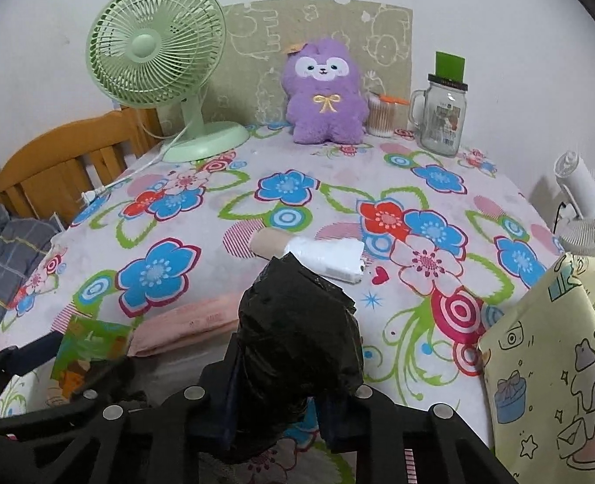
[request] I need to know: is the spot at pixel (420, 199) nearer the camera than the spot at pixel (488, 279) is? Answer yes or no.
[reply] No.
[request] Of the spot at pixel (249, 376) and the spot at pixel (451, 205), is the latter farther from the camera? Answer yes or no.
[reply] Yes.
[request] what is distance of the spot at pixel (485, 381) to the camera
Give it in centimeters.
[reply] Approx. 12.8 cm.
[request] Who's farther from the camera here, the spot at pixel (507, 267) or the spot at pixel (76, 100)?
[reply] The spot at pixel (76, 100).
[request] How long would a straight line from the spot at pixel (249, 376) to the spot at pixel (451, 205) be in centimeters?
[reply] Approx. 30.5 cm.
